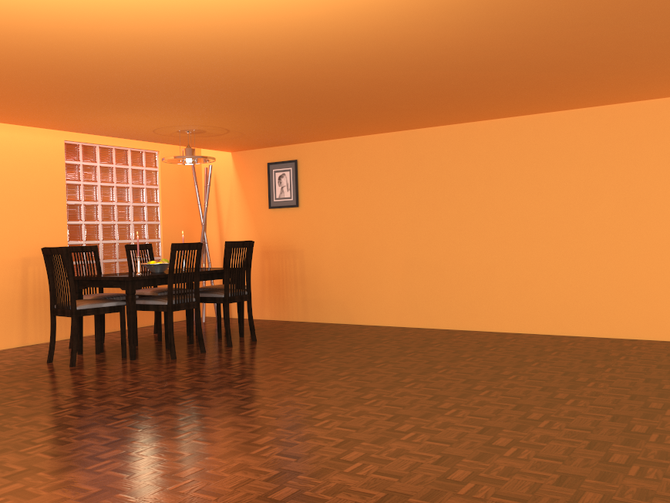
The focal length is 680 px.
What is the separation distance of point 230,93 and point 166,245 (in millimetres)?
2972

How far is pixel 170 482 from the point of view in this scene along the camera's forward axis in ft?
7.56

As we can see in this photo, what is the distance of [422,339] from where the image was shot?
526 centimetres

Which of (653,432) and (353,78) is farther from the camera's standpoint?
(353,78)

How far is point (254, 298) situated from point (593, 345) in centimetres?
338

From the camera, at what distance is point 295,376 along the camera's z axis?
4022 mm

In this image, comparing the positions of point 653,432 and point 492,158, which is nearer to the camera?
point 653,432

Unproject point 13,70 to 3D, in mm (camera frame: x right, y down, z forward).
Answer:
(-1652, -929, 3483)

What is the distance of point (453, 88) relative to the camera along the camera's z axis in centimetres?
427

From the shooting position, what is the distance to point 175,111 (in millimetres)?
4724

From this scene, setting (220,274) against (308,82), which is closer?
(308,82)

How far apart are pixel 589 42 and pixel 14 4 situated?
256 centimetres

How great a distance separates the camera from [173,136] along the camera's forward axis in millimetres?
5832

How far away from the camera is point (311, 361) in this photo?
4.48m

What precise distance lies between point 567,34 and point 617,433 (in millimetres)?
1780

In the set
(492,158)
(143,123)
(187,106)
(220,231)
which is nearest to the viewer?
(187,106)

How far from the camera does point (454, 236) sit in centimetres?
572

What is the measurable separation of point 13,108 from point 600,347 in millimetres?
4230

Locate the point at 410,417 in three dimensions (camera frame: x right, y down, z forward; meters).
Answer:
(0.33, 0.73, 3.04)

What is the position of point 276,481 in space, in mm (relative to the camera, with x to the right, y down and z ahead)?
(-196, 767, 2287)

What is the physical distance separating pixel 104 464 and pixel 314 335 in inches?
128

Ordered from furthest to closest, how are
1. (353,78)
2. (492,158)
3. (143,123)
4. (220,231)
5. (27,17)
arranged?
(220,231)
(492,158)
(143,123)
(353,78)
(27,17)

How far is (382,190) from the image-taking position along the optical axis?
6087 millimetres
